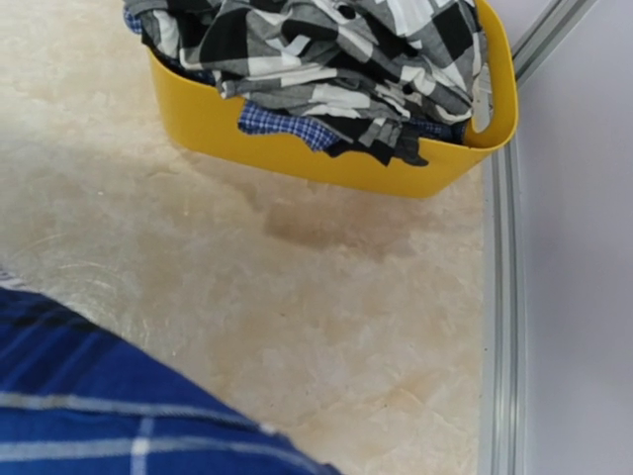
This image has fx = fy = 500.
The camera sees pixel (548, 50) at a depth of 22 inches.
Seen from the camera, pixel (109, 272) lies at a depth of 15 inches.
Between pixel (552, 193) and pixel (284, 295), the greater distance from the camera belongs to pixel (552, 193).
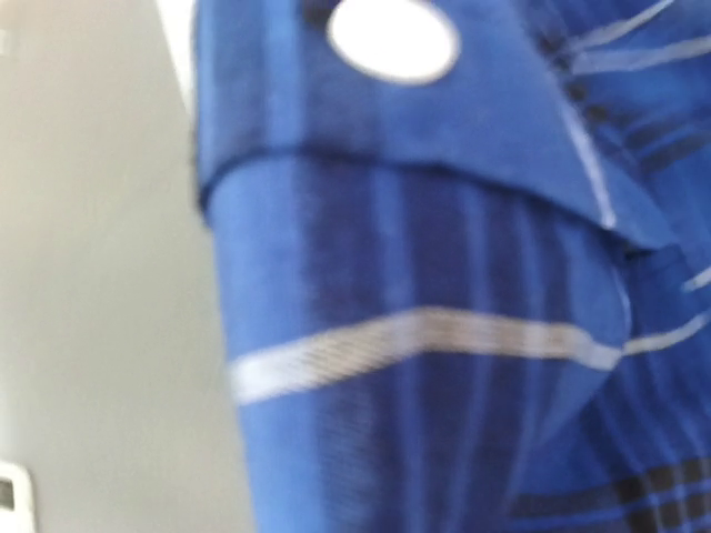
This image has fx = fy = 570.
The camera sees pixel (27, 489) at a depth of 16 inches.
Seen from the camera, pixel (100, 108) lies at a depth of 16 inches.
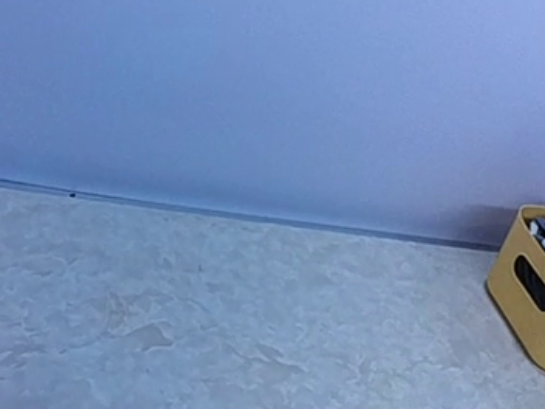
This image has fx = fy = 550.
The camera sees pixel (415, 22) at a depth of 23 inches.
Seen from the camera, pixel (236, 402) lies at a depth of 17 inches.
